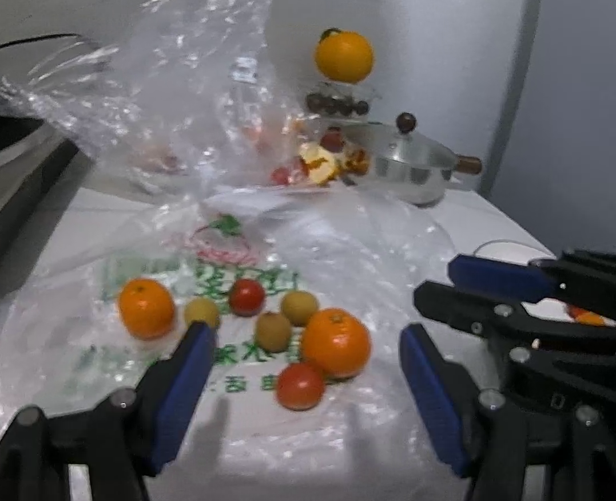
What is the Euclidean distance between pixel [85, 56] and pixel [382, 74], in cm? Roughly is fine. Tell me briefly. Pixel [382, 74] lies at a distance from pixel [85, 56] of about 56 cm.
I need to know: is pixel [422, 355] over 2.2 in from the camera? yes
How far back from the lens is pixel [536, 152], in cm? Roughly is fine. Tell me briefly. Pixel [536, 152] lies at roughly 55 cm from the camera.
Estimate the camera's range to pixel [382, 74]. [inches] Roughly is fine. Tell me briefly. Pixel [382, 74] sits 26 in from the camera.
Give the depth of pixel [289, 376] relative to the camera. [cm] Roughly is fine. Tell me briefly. Pixel [289, 376] is at a depth of 19 cm.
